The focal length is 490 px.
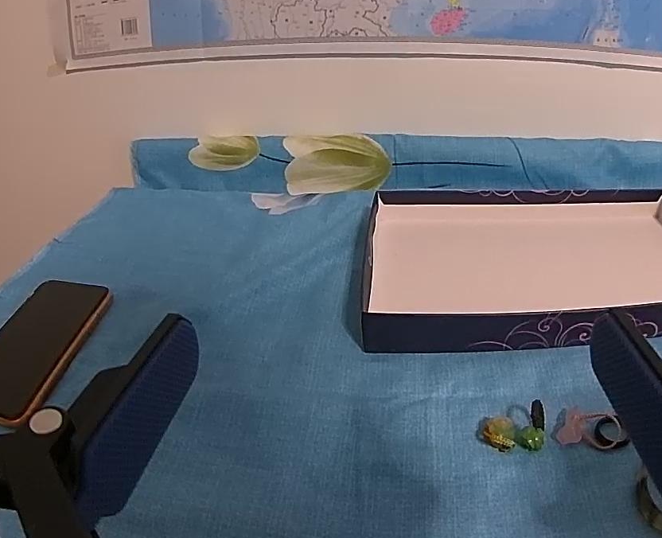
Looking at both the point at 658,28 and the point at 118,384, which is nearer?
the point at 118,384

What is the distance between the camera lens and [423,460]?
9.27 inches

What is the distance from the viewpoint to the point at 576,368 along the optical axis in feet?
0.90

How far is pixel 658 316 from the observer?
0.27m

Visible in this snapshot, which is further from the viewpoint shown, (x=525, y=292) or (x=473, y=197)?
(x=473, y=197)

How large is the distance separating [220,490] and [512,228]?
33.4cm

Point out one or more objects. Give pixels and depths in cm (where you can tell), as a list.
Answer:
- rings [536, 441]
- blue flowered cloth [247, 269]: 39.6 cm
- phone [32, 352]: 29.4 cm

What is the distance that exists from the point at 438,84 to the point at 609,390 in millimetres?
475

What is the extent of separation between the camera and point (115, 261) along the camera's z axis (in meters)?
0.41

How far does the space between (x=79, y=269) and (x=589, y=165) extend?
54.5cm

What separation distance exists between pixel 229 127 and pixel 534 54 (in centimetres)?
36.9

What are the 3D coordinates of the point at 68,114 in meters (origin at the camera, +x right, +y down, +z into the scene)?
(-0.379, -0.197, 0.596)

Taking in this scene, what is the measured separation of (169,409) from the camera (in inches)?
3.95

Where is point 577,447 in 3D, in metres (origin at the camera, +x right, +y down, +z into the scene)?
(0.125, 0.101, 0.225)

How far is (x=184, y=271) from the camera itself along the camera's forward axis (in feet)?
1.30

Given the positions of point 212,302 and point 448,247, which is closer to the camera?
point 212,302

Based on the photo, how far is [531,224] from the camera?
42.7 centimetres

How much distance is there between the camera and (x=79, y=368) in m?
0.30
